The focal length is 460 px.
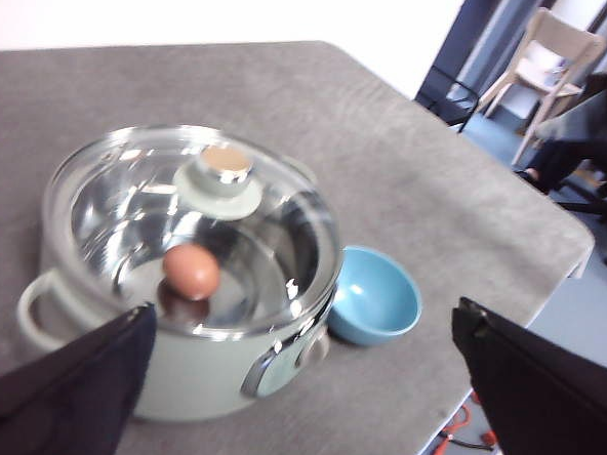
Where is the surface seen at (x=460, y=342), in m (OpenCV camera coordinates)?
(0.044, 0.032, 0.130)

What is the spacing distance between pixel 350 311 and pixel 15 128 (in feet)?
1.57

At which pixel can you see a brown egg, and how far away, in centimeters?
(191, 270), 41.3 centimeters

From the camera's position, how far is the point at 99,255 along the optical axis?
0.42 meters

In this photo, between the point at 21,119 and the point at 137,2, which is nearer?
the point at 21,119

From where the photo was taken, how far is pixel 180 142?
1.484 ft

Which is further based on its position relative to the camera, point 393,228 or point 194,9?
point 194,9

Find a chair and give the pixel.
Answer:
(564,38)

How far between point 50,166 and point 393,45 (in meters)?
1.17

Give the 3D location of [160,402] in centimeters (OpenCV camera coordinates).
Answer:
(-10.4, 12.8, 34.4)

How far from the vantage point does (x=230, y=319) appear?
0.46 m

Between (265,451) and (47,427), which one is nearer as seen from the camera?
(47,427)

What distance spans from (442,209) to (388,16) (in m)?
0.80

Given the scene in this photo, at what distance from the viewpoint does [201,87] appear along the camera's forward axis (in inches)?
32.26

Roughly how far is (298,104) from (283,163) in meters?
0.44

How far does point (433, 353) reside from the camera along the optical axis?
543 millimetres

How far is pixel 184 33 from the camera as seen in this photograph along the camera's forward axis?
3.035ft

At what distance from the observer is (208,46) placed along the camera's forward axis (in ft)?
3.14

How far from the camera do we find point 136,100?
2.382ft
